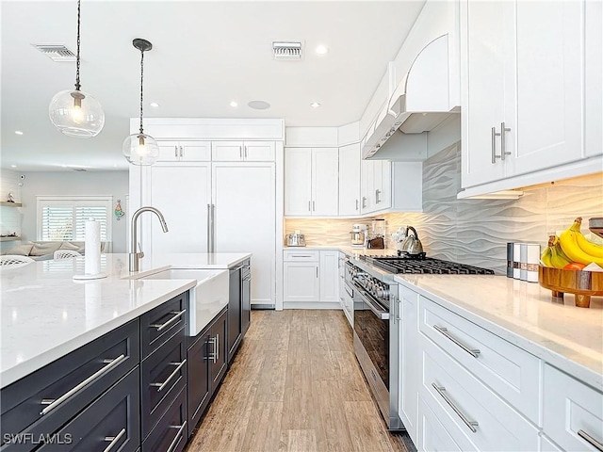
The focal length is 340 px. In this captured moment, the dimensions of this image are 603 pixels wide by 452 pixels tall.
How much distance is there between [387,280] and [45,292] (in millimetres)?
1607

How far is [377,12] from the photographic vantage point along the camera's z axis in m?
2.47

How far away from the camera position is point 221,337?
2441 millimetres

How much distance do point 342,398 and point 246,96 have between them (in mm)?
3397

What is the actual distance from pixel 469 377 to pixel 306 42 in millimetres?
2768

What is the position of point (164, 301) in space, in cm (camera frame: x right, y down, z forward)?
(-56, 31, 139)

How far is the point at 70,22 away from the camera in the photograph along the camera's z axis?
2.62 meters

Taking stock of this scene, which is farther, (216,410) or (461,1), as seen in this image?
(216,410)

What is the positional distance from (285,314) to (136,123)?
3.48 metres

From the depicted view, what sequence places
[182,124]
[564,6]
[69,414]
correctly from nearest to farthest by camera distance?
[69,414]
[564,6]
[182,124]

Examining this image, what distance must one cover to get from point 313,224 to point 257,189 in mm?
1173

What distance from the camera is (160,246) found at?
16.2 feet

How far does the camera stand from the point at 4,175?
8.98 metres

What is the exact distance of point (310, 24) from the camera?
2.62 metres

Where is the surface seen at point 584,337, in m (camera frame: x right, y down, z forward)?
(0.65, 0.26, 0.78)

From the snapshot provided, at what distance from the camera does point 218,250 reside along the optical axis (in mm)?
4980

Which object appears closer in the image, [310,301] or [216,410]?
[216,410]

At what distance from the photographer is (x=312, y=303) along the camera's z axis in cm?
503

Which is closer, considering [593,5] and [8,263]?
[593,5]

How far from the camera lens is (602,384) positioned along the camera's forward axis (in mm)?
589

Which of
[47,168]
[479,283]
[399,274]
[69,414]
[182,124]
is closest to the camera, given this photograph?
[69,414]

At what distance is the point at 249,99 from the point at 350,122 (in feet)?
5.35

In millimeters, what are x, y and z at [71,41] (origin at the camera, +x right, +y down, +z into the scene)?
(-1967, -1573, 2904)
